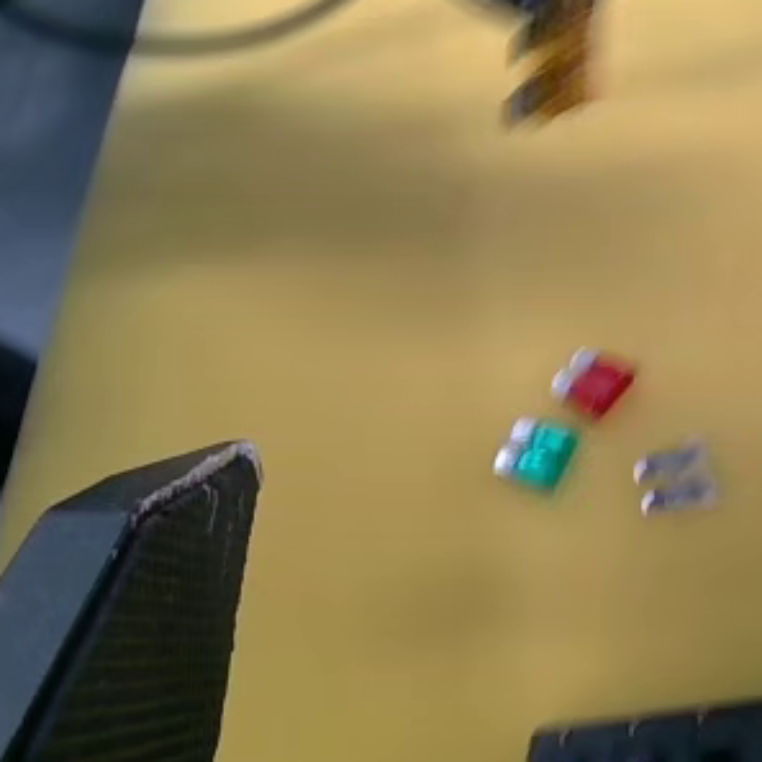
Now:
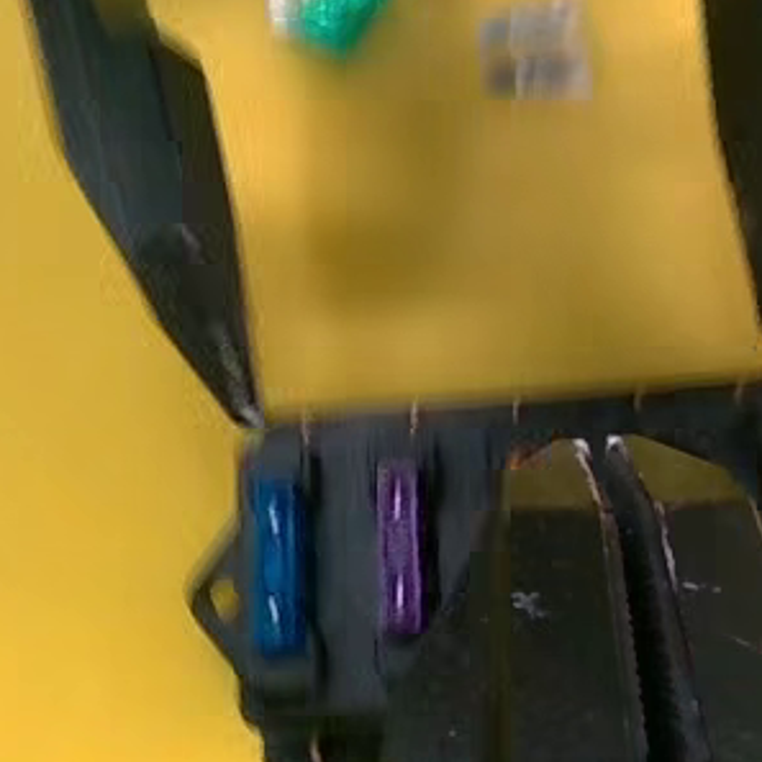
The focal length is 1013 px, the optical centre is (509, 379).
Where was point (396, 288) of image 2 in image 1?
[602, 644]
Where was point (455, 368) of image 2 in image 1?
[647, 695]
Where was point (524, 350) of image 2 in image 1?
[693, 680]
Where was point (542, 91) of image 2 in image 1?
[684, 506]
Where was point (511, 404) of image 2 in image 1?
[698, 712]
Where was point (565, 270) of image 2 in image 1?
[714, 624]
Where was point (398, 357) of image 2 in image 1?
[609, 691]
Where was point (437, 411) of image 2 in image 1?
[650, 720]
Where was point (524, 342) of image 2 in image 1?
[692, 675]
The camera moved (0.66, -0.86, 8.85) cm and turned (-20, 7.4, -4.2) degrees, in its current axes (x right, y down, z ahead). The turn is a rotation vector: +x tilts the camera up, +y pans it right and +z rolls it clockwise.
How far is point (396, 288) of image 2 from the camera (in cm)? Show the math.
Match in image 1: (602, 644)
Lens distortion: small
With the camera's turn undone = (602, 644) rotated by (20, -7.4, 4.2) degrees = (463, 285)
Disparity in x = 463 − 396 = 67 px
Pixels from centre = 463 − 509 = -46 px
Depth = (focal length × move right − pixels from centre × move ahead) ÷ disparity = (1013 × 0.66 − (-46) × 8.85) ÷ 67 = (668.58 − (-407.1)) ÷ 67 = 1075.68 ÷ 67 = 16.1 cm
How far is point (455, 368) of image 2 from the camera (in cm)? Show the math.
Match in image 1: (647, 695)
Lens distortion: small
With the camera's turn undone = (647, 695) rotated by (20, -7.4, 4.2) degrees = (501, 334)
Disparity in x = 501 − 455 = 46 px
Pixels from centre = 501 − 509 = -8 px
Depth = (focal length × move right − pixels from centre × move ahead) ÷ disparity = (1013 × 0.66 − (-8) × 8.85) ÷ 46 = (668.58 − (-70.8)) ÷ 46 = 739.38 ÷ 46 = 16.1 cm
